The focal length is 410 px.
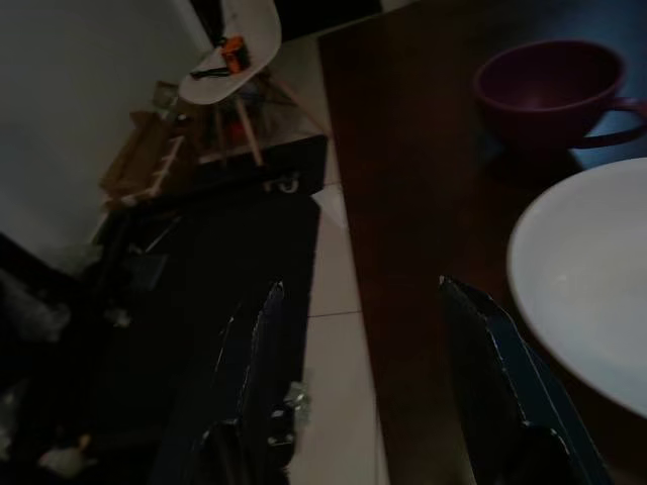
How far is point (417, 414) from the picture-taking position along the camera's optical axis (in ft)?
0.719

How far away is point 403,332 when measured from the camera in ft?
0.831

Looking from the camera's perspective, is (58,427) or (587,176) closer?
(587,176)

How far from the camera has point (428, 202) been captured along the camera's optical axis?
0.320 meters

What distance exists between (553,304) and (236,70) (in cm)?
123.2

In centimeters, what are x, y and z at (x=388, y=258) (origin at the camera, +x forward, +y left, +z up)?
(29.6, -4.3, -1.1)

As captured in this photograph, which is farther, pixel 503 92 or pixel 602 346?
pixel 503 92

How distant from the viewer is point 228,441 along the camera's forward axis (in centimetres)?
6.5

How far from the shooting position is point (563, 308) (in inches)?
8.60

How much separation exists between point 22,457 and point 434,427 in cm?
100.3

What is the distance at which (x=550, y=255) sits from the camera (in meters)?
0.232

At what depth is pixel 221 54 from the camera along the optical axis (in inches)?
48.80

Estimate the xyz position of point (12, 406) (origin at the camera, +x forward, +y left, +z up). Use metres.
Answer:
(0.898, 0.695, -0.361)

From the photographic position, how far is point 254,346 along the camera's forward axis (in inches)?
3.11

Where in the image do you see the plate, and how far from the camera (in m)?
[586,274], 0.232 m

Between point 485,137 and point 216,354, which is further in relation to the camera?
point 485,137

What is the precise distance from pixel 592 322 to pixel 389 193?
0.175 meters

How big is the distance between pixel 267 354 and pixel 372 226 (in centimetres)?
24.1
